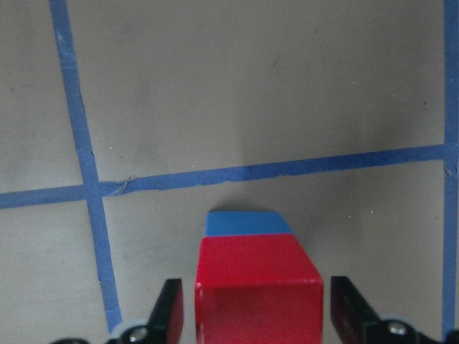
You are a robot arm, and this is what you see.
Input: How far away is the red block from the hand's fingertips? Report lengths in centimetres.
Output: About 3.9 centimeters straight-line.
